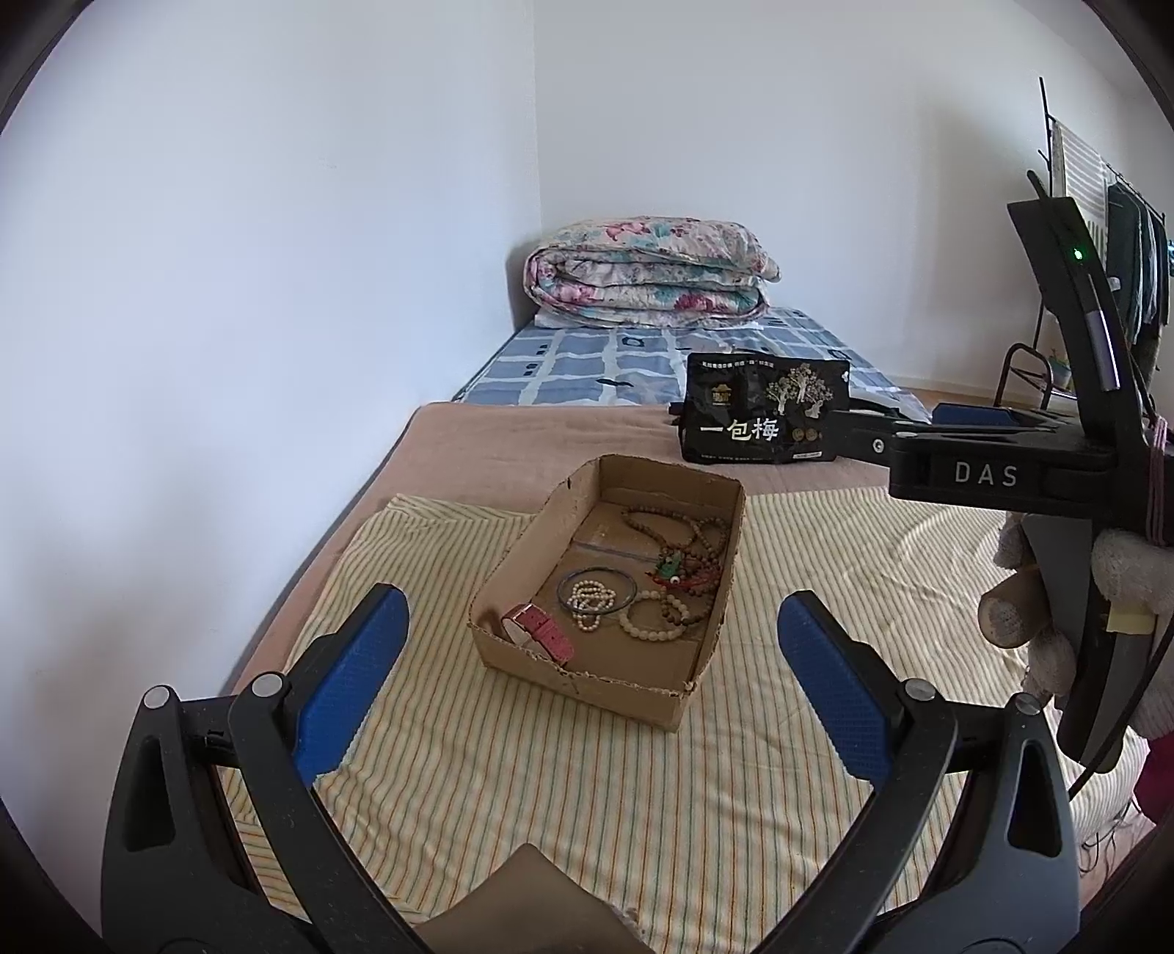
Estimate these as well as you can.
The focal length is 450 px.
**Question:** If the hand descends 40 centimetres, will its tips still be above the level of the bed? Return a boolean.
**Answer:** false

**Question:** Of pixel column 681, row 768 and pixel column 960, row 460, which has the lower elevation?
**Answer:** pixel column 681, row 768

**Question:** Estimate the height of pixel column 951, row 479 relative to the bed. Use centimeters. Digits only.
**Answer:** 25.4

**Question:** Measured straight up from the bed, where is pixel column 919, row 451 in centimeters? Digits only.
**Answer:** 25.8

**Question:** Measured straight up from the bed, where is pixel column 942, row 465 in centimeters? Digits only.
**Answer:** 25.7

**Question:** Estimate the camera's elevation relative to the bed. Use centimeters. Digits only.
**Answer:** 31.2

